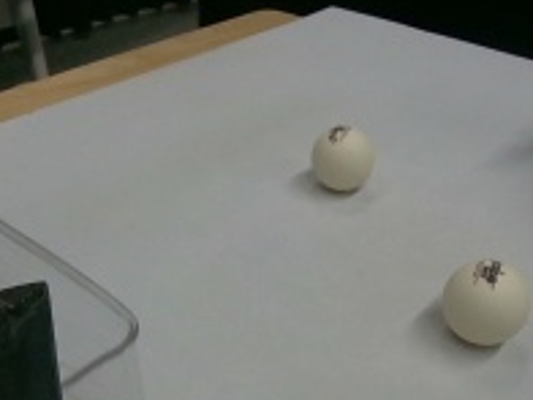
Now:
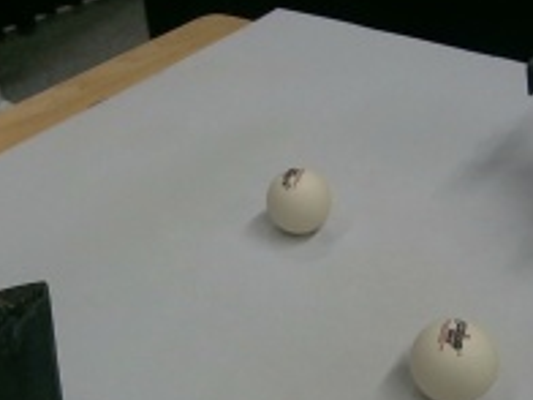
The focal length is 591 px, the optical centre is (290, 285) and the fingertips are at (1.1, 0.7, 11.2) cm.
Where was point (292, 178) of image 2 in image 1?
[338, 133]
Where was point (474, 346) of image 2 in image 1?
[508, 283]
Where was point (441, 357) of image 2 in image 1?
[475, 292]
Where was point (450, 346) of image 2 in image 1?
[484, 281]
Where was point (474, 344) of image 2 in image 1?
[509, 281]
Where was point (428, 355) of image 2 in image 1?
[461, 290]
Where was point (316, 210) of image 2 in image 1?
[360, 168]
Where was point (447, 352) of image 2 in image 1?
[481, 287]
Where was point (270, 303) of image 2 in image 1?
[308, 246]
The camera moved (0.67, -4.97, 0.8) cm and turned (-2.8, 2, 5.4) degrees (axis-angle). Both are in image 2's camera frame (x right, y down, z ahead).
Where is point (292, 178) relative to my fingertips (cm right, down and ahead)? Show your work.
Same point in image 1: (338, 133)
Lens distortion: small
Corrected for the turn = (338, 133) rotated by (2.8, -2, -5.4) degrees = (302, 99)
Shift in y = 99 - 178 = -79 px
Pixels from centre = 99 - 285 = -186 px
Depth = (focal length * move down - pixels from centre * move ahead) / shift = (591 * (-4.97) - (-186) * 0.8) / (-79) = (-2937.27 - (-148.8)) / (-79) = -2788.47 / (-79) = 35.3 cm
Right of the camera = (x - centre x) * depth / focal length = (292 - 290) * 35.3 / 591 = 0.1 cm
Down from the camera = (y - centre y) * depth / focal length = (178 - 285) * 35.3 / 591 = -6.4 cm
From the fingertips = (right, down, depth) - fingertips = (0.1, -6.4, 35.3) - (1.1, 0.7, 11.2) = (-1.0, -7.1, 24.1) cm
If I closed now, would that point be between the fingertips? no
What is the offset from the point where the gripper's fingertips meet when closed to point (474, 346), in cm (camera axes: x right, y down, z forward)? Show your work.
Same point in image 1: (508, 283)
Lens distortion: small
Corrected for the turn = (508, 283) rotated by (2.8, -2, -5.4) degrees = (483, 235)
Shift in y = 235 - 346 = -111 px
Pixels from centre = 235 - 285 = -50 px
Depth = (focal length * move down - pixels from centre * move ahead) / shift = (591 * (-4.97) - (-50) * 0.8) / (-111) = (-2937.27 - (-40)) / (-111) = -2897.27 / (-111) = 26.1 cm
Right of the camera = (x - centre x) * depth / focal length = (474 - 290) * 26.1 / 591 = 8.1 cm
Down from the camera = (y - centre y) * depth / focal length = (346 - 285) * 26.1 / 591 = 2.7 cm
From the fingertips = (right, down, depth) - fingertips = (8.1, 2.7, 26.1) - (1.1, 0.7, 11.2) = (7.0, 2.0, 14.9) cm
If I closed now, would that point be between the fingertips? no
